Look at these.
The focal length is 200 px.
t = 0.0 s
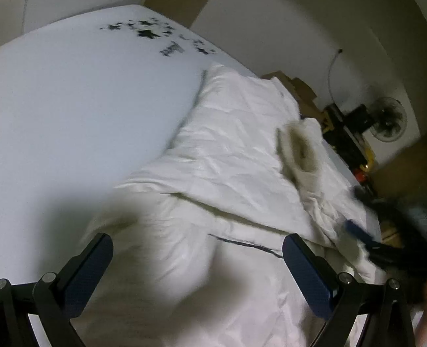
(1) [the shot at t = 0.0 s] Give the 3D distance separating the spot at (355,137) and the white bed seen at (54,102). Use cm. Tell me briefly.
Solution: Straight line: 198.1 centimeters.
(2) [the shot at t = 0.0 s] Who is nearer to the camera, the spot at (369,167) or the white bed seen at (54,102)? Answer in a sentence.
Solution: That's the white bed seen at (54,102).
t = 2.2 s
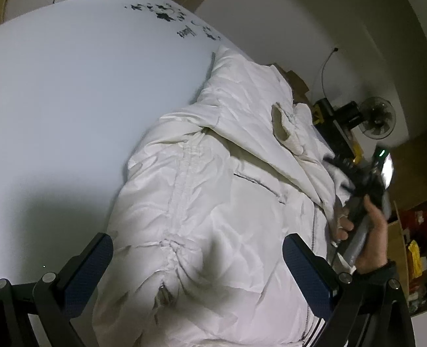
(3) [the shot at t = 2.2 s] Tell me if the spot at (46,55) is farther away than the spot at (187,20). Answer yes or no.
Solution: no
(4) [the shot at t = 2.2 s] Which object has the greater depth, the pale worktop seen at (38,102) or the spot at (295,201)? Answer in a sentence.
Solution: The spot at (295,201) lies farther out.
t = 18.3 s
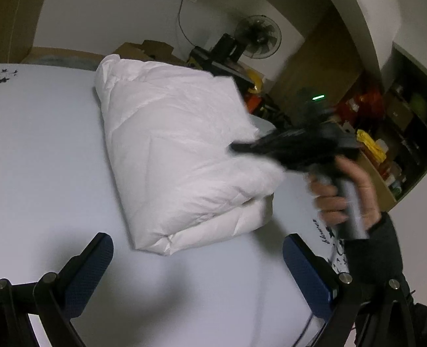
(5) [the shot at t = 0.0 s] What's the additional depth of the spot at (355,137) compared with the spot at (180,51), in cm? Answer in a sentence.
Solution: The spot at (355,137) is farther by 108.4 centimeters.
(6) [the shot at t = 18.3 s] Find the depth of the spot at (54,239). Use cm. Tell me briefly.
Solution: Somewhere near 16.7 centimeters.
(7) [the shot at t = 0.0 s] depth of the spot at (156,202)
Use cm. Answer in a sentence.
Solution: It's 16.1 centimeters away.
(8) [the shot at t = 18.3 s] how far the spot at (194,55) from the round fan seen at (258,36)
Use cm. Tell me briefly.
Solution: Somewhere around 61.4 centimeters.
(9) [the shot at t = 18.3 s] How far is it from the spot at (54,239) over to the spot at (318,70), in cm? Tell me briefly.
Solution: About 260.4 centimeters apart.
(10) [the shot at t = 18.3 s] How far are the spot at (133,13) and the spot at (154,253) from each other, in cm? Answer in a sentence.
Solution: That's roughly 175.4 centimeters.
